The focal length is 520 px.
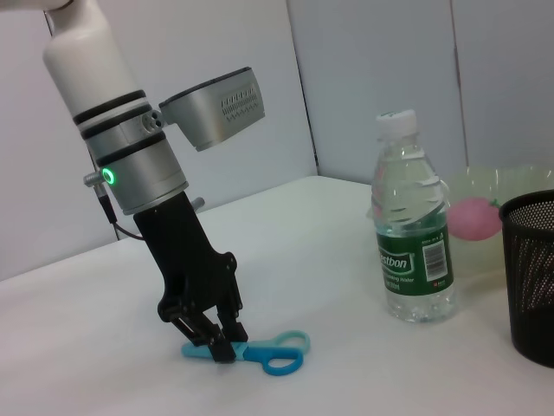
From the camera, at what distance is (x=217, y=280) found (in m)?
0.42

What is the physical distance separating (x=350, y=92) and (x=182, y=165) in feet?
1.06

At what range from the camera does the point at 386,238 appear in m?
0.45

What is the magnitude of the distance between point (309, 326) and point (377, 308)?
0.222 ft

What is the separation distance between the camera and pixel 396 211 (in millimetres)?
432

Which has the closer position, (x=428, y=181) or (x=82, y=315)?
(x=428, y=181)

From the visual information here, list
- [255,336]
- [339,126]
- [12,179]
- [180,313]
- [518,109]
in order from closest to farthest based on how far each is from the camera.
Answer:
[180,313]
[255,336]
[518,109]
[12,179]
[339,126]

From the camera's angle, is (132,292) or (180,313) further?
(132,292)

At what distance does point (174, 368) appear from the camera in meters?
0.47

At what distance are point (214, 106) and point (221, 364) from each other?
0.732 feet

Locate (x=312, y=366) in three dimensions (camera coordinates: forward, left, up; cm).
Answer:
(42.9, -2.5, -12.8)

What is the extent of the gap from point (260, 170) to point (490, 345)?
0.67 m

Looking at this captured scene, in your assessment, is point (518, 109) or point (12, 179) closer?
point (518, 109)

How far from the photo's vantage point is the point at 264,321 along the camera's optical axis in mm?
519

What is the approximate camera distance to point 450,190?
0.66 meters

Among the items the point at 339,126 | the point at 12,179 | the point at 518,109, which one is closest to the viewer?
the point at 518,109

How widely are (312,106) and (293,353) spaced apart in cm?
65.0

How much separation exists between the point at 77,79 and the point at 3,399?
306mm

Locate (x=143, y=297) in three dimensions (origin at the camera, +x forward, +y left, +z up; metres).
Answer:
(0.637, 0.169, -0.107)

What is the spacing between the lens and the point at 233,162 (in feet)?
3.24

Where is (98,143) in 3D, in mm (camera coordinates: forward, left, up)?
(379, 133, 47)

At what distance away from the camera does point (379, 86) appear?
81.2cm

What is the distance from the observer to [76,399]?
454 millimetres
